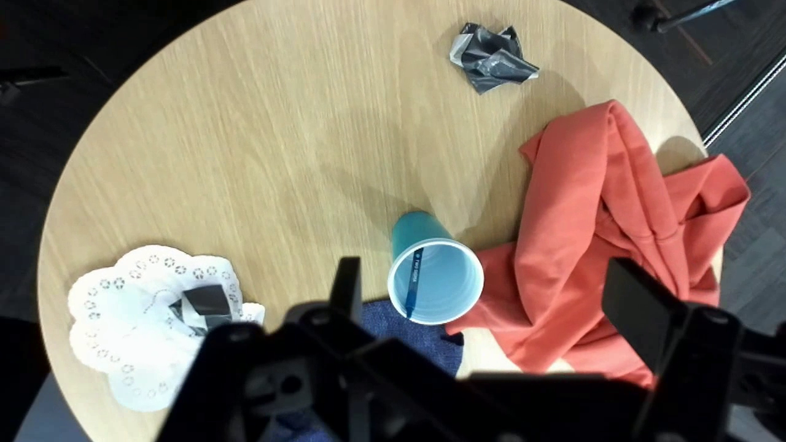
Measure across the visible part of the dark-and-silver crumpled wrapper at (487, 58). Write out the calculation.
True size: about 6.1 cm
Edge pixels: (465, 73), (518, 39)
Size in the image = sqrt((518 - 465)^2 + (73 - 39)^2) = 63 px
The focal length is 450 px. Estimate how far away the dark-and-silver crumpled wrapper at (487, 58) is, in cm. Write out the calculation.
Distance from the camera = focal length * true size / size in the image = 450 * 6.1 / 63 = 43.6 cm
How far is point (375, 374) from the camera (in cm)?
8.8
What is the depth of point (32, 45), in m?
1.071
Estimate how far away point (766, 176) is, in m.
1.611
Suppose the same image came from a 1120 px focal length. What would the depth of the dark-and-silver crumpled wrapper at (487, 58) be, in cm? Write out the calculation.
Distance from the camera = focal length * true size / size in the image = 1120 * 6.1 / 63 = 108.4 cm
